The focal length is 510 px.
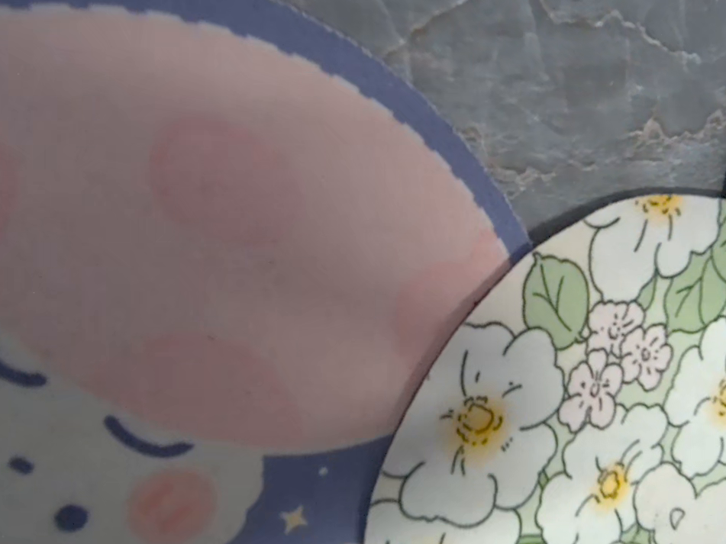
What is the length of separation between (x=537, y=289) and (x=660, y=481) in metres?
0.077

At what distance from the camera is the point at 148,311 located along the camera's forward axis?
4.30 inches

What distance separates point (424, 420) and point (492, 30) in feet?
0.281

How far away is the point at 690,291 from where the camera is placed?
13.3cm

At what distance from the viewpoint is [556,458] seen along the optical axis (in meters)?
0.131

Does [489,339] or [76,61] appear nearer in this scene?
[76,61]

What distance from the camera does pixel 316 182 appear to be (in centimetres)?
11.1

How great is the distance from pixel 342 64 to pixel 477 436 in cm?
8.6

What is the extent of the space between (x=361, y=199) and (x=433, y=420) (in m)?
0.052

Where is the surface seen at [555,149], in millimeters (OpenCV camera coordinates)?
(48, -28, 120)

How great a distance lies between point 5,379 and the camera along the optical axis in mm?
107

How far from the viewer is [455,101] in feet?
0.376

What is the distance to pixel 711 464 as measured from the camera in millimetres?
144

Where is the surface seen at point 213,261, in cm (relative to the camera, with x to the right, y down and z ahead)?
(-2.8, -0.2, 11.0)

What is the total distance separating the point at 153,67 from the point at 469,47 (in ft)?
0.202

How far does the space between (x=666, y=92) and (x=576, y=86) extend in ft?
0.092

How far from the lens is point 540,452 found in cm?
12.9

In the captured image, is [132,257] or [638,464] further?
[638,464]

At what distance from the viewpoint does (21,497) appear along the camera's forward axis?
111mm

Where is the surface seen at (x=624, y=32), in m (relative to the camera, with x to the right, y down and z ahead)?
(0.065, -0.056, 0.120)
